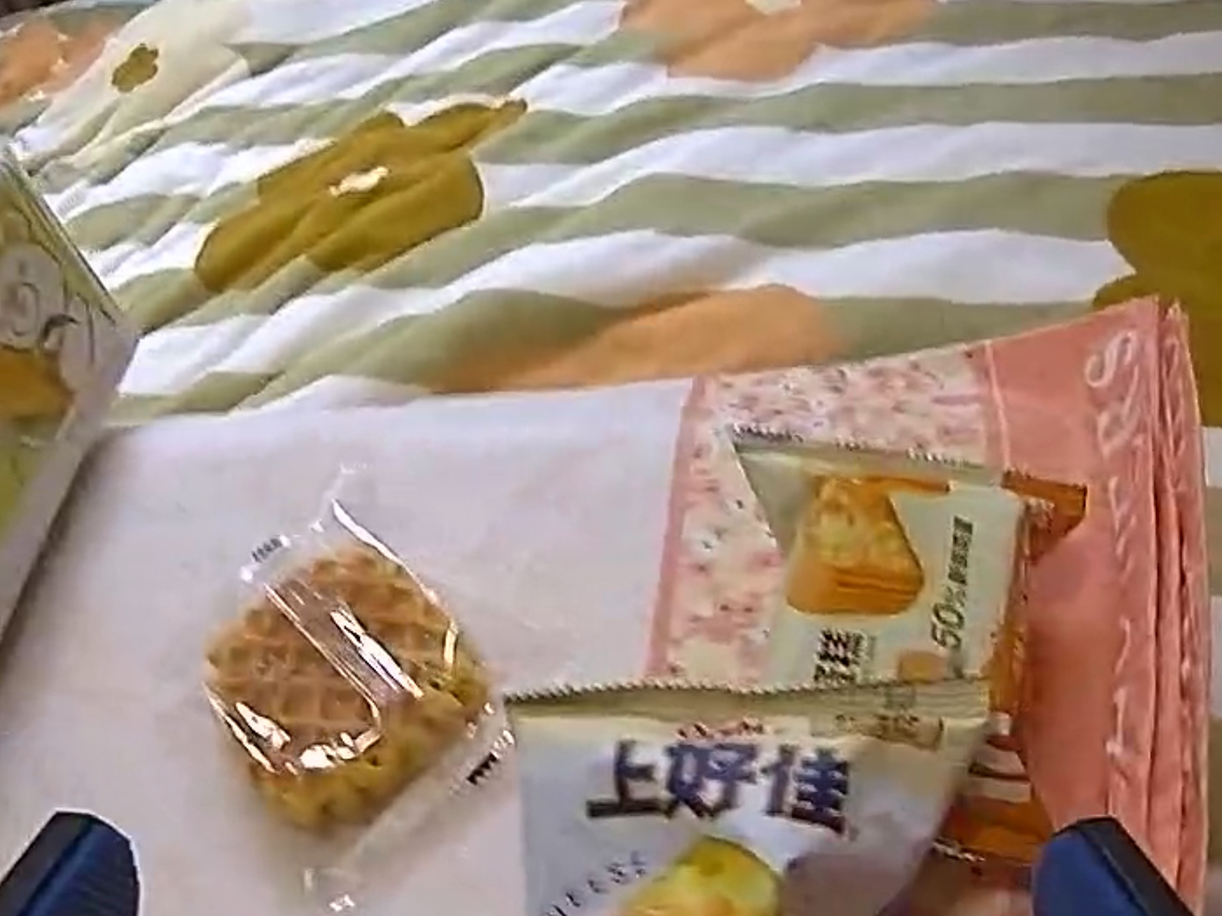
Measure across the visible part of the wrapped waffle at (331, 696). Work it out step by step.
Real size: about 8.1 cm
Opposite edges: (248, 774), (436, 599)
Apparent size = sqrt((436 - 248)^2 + (774 - 599)^2) = 257 px
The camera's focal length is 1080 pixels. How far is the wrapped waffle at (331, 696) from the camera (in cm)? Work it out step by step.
Depth = focal length * real size / apparent size = 1080 * 8.1 / 257 = 34.0 cm
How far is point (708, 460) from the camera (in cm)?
37.5
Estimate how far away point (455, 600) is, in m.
0.361
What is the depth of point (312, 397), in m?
0.675
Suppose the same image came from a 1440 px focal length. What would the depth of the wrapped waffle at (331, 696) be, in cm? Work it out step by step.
Depth = focal length * real size / apparent size = 1440 * 8.1 / 257 = 45.4 cm
